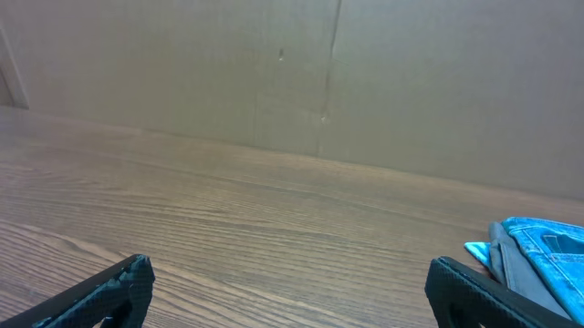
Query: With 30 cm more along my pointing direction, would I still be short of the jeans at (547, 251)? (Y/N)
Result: N
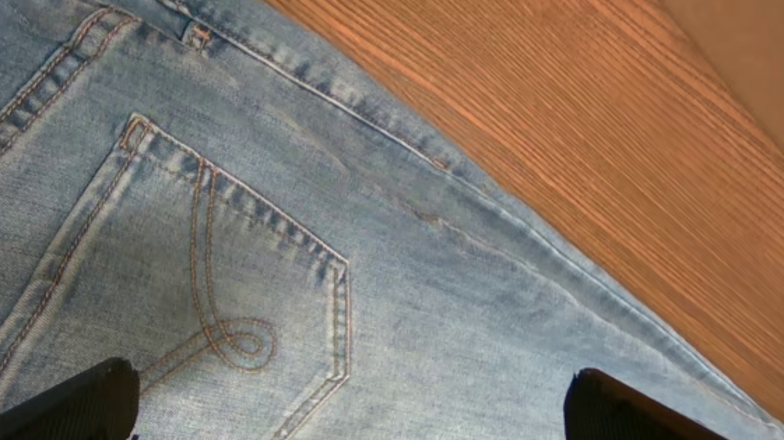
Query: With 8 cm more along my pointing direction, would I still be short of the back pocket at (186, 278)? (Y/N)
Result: Y
